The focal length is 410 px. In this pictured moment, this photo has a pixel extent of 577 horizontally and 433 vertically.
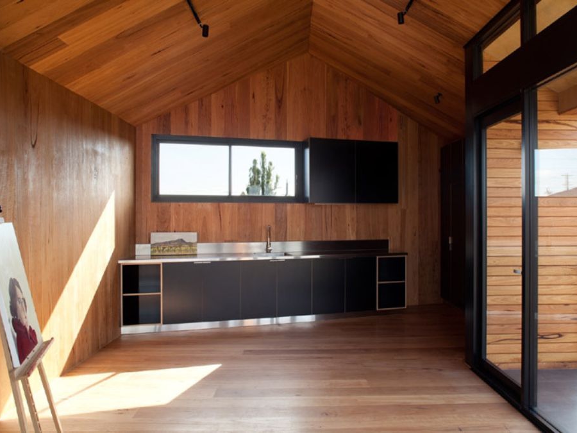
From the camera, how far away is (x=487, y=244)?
10.2 ft

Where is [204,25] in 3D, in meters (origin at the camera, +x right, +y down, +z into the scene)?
(-0.66, -1.50, 3.20)

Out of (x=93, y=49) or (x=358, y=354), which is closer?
(x=93, y=49)

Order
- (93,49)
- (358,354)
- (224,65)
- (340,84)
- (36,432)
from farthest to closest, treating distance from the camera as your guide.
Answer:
(340,84)
(224,65)
(358,354)
(93,49)
(36,432)

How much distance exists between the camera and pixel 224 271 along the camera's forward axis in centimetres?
448

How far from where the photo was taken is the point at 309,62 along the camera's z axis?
530 centimetres

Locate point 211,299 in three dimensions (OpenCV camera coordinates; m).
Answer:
(-0.85, 0.91, 4.46)

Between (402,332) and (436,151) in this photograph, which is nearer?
(402,332)

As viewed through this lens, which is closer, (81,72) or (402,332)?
(81,72)

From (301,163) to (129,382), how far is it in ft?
10.6

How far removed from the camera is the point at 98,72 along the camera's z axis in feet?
10.5

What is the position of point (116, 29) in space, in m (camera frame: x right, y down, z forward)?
(-1.16, -1.25, 2.74)

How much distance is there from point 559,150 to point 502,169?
25.3 inches

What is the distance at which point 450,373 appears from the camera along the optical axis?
3186mm

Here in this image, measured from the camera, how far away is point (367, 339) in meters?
4.11

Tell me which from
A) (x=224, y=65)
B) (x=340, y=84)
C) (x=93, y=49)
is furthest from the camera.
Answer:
(x=340, y=84)

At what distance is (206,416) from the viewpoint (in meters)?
2.52

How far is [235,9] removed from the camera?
3.36 meters

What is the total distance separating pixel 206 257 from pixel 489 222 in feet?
9.41

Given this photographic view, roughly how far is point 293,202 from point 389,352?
2.25 m

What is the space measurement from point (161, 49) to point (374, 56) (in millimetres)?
2221

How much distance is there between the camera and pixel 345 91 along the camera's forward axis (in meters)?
5.42

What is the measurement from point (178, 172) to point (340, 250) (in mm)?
2269
